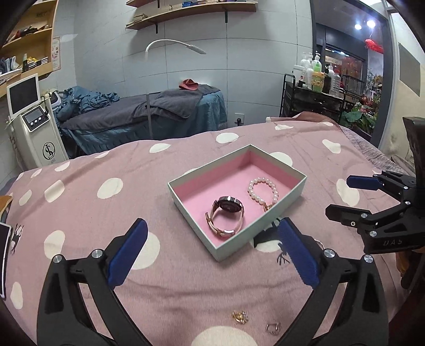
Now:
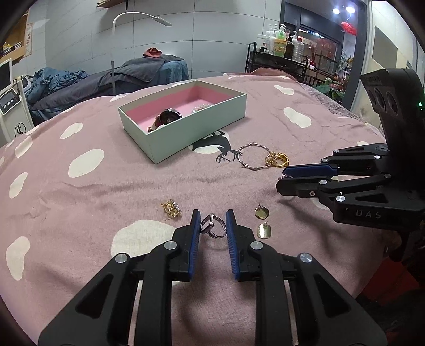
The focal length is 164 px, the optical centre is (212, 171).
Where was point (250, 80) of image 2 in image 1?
[298, 132]
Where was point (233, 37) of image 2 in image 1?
[268, 66]
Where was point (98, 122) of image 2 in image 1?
[141, 185]
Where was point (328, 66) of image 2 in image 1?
[355, 87]
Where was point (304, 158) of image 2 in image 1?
[350, 252]
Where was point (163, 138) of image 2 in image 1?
[230, 245]
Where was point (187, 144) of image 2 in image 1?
[249, 239]
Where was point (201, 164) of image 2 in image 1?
[263, 266]
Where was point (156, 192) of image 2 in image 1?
[225, 299]
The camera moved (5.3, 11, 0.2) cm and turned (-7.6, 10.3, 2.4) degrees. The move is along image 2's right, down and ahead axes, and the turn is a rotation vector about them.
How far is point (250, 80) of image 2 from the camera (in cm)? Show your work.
Match in image 1: (298, 132)
Lens distortion: too large to triangulate
Estimated depth ≈ 47.1 cm
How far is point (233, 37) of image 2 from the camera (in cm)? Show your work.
Match in image 1: (268, 66)
Lens distortion: too large to triangulate
Estimated depth ≈ 102.9 cm
